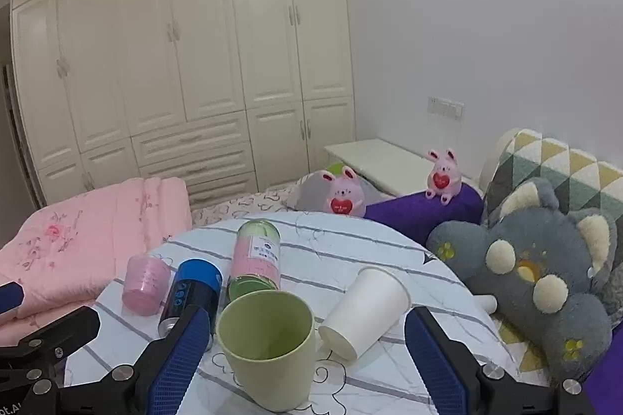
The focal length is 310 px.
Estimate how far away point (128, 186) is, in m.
1.39
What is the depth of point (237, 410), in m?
0.26
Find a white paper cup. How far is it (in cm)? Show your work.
Position in the image: (376, 299)
Opposite edges: (338, 354), (394, 275)
Span in the image = √((394 - 338)² + (354 - 275)²) = 97 px
Physical span ≈ 10.2 cm
Depth = focal length · physical span / span in the image = 310 · 10.2 / 97 = 32.6 cm
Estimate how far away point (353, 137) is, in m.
2.26
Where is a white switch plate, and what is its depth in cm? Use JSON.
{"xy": [437, 106], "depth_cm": 133.7}
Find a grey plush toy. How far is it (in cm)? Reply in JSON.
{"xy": [542, 261], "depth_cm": 58.9}
